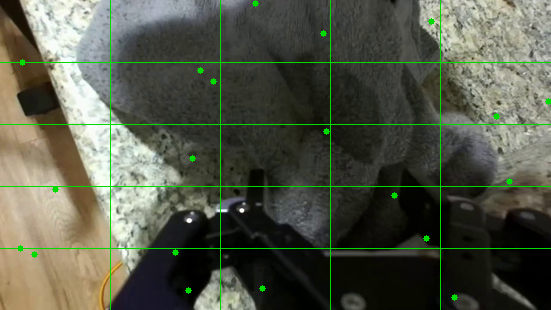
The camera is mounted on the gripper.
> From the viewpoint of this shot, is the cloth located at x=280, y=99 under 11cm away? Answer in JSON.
{"result": false}
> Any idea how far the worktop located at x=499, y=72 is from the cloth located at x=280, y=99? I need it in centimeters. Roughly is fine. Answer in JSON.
{"result_cm": 31}
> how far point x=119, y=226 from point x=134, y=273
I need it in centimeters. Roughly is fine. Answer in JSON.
{"result_cm": 16}
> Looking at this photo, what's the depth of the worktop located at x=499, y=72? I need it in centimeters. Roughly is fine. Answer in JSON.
{"result_cm": 36}
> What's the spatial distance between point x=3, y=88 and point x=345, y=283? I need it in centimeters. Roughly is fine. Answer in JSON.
{"result_cm": 127}
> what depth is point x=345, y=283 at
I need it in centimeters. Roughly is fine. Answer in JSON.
{"result_cm": 7}
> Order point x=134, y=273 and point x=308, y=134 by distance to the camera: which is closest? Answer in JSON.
{"result": "point x=134, y=273"}
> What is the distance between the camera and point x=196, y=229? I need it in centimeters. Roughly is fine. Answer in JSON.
{"result_cm": 11}
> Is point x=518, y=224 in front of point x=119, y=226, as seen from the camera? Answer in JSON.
{"result": true}
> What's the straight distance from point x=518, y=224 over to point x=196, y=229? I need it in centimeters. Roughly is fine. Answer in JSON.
{"result_cm": 11}
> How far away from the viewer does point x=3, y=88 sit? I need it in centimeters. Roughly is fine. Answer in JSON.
{"result_cm": 98}
